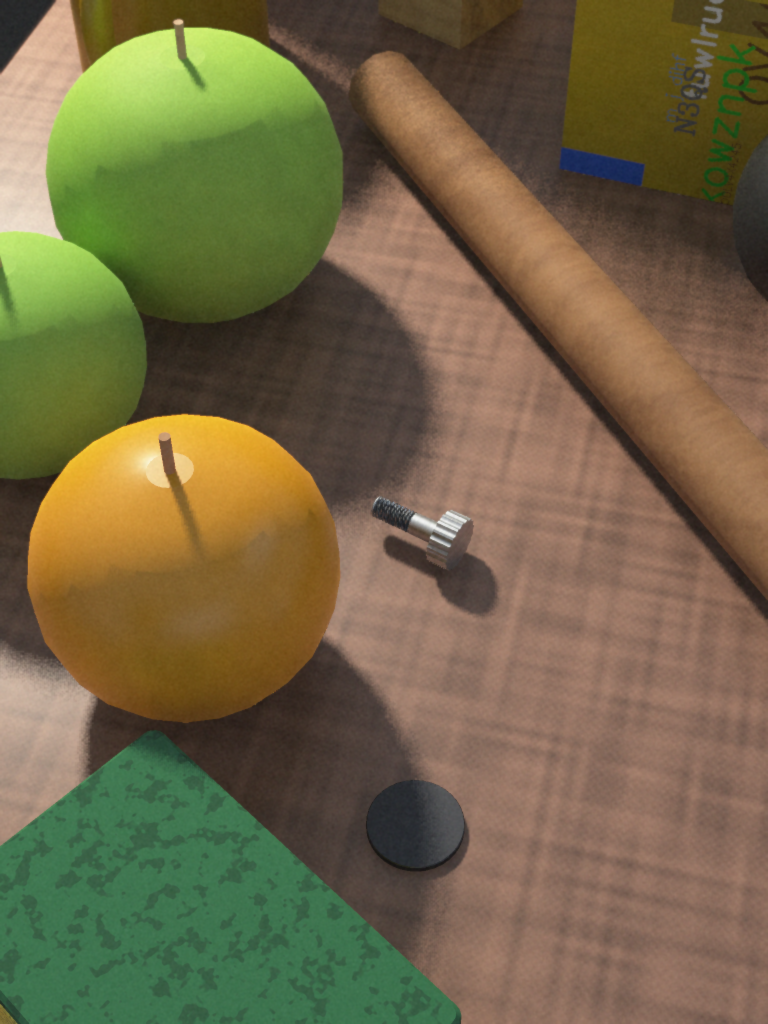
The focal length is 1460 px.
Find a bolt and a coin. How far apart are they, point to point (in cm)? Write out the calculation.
Bolt: pixel (437, 535), depth ≈ 36.6 cm
Coin: pixel (415, 825), depth ≈ 32.4 cm
Gap in the image plane ≈ 6.4 cm
Depth gap = 36.6 - 32.4 = 4.2 cm
Distance = √(gap in the image plane² + depth gap²) = √(6.4² + 4.2²) = 7.7 cm
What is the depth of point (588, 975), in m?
0.303
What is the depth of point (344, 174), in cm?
48.6
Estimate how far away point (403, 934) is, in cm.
30.9
